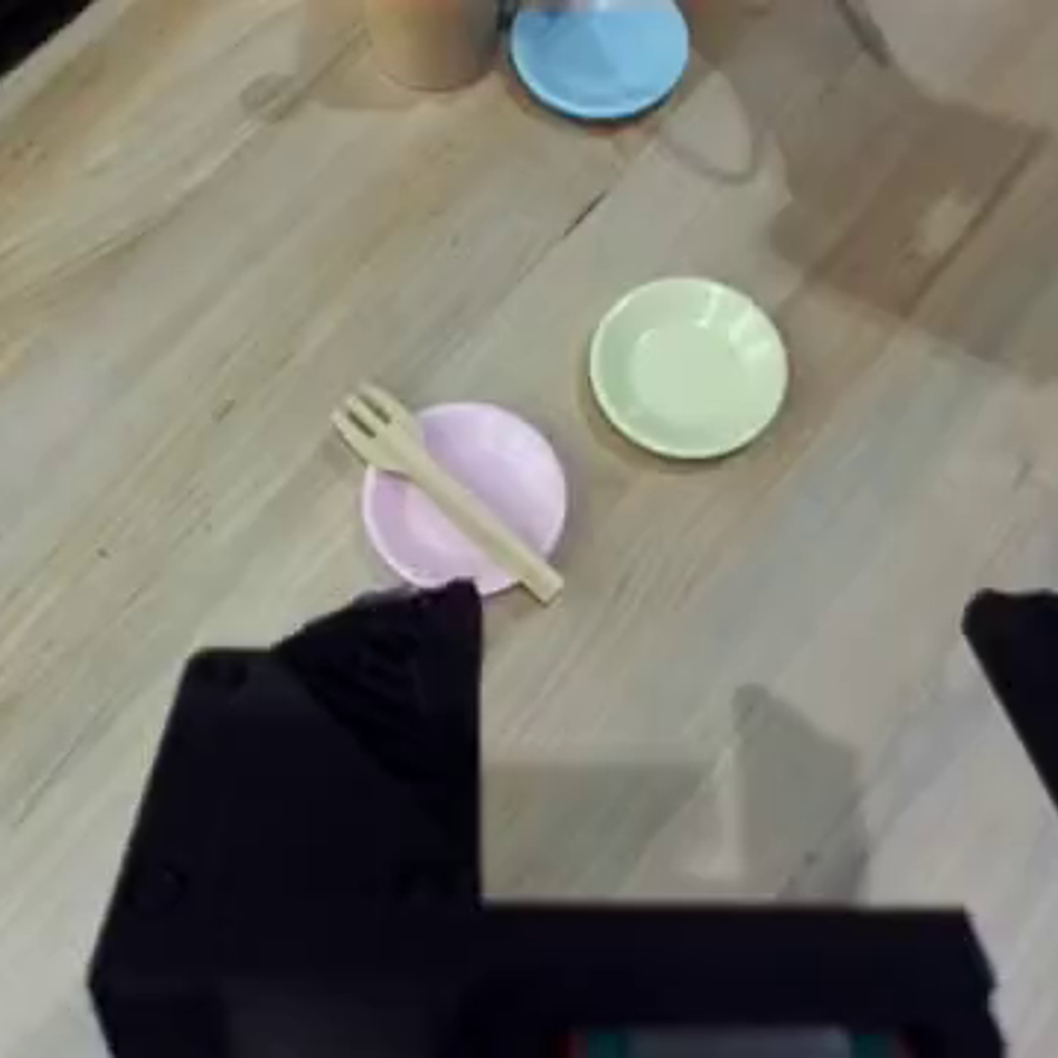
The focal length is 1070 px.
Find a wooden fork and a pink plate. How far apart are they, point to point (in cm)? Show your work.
Wooden fork: at (371, 421), depth ≈ 42.0 cm
Pink plate: at (489, 451), depth ≈ 42.5 cm
Difference across the image ≈ 4.8 cm
Depth difference = 42.5 - 42.0 = 0.5 cm
Straight-line distance = √(difference across the image² + depth difference²) = √(4.8² + 0.5²) = 4.8 cm
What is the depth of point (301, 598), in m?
0.41
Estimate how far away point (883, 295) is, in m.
0.45
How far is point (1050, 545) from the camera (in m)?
0.42
